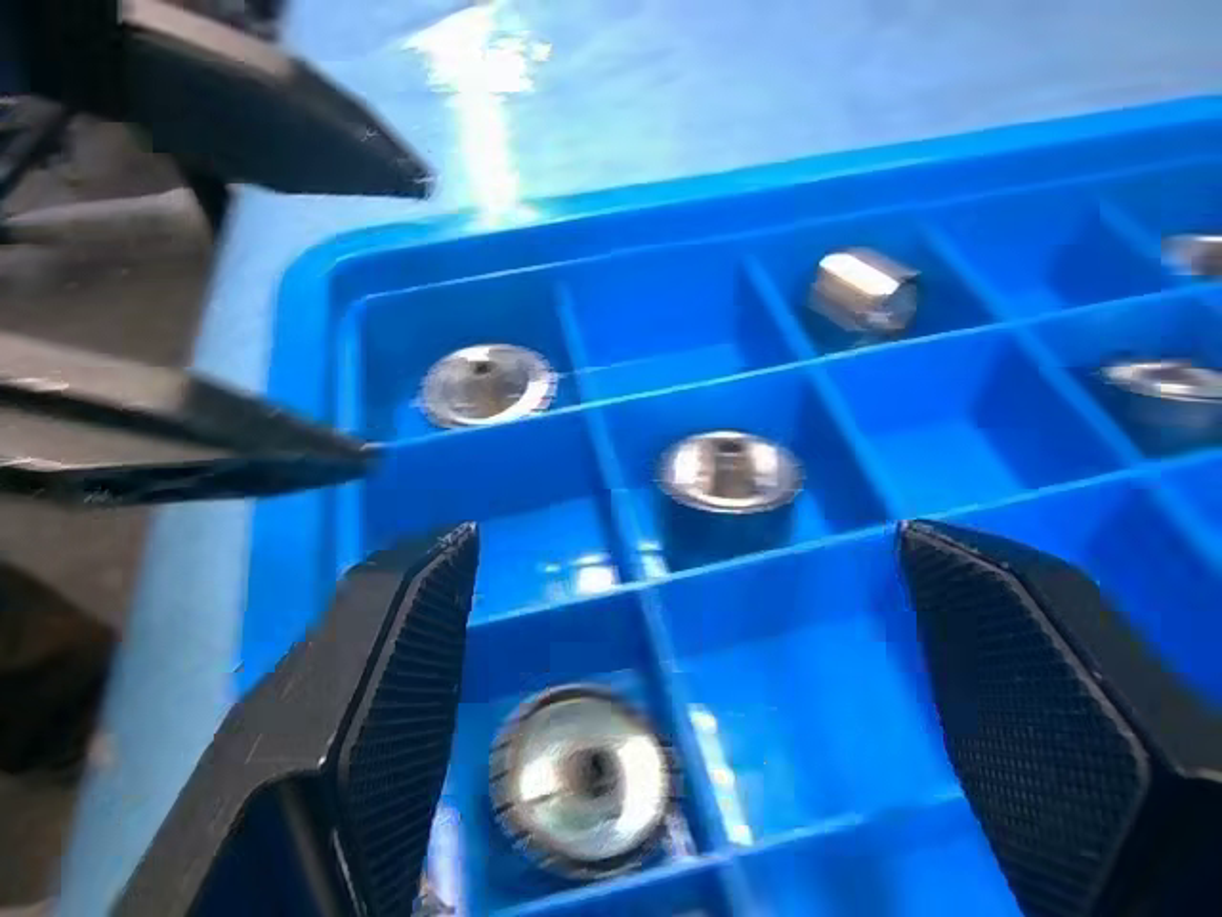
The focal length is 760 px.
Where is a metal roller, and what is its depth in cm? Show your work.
Location: (581, 782)
Edge pixels: (515, 715), (648, 848)
Size in the image = sqrt((648 - 515)^2 + (848 - 715)^2) = 188 px
True size ≈ 3.5 cm
Depth = focal length * true size / size in the image = 760 * 3.5 / 188 = 14.1 cm
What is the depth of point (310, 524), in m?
0.15
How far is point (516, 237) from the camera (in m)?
0.20
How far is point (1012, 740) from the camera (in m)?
0.08
